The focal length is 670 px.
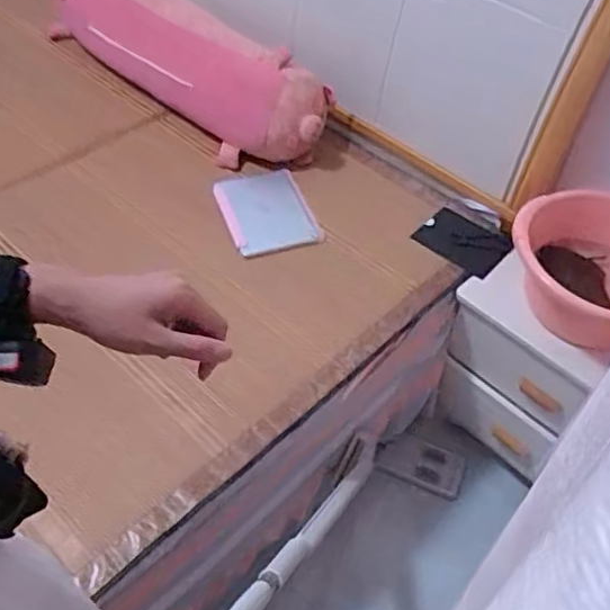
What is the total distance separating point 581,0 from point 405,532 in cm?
111.9

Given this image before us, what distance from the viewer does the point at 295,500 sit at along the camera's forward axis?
4.274 ft

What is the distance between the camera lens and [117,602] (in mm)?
992

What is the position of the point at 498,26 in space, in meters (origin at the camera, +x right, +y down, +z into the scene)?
(0.388, -0.559, 1.332)

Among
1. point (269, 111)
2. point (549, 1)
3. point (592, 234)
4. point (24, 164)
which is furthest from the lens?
point (24, 164)

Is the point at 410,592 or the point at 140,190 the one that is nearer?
the point at 410,592

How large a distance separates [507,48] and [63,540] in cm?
121.6

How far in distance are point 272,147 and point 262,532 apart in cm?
83.8

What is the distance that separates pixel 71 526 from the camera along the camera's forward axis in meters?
0.971

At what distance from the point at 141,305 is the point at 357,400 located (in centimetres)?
83.1

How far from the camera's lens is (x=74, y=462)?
3.407 feet

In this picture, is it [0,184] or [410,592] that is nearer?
[410,592]

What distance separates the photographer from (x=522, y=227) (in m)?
1.215

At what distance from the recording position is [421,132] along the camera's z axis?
5.523ft

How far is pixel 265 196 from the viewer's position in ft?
4.852

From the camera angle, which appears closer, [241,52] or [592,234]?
[592,234]

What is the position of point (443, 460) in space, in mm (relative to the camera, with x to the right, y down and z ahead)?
(324, 363, 1536)

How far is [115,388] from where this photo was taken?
1.136 metres

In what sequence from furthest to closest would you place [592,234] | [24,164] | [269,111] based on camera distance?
[24,164], [269,111], [592,234]

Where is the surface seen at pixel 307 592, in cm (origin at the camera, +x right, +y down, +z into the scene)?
(0.6, 60.4, 139.2)

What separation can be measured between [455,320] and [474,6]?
0.632 m

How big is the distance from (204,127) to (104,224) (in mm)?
368

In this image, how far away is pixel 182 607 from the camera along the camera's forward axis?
114.4cm
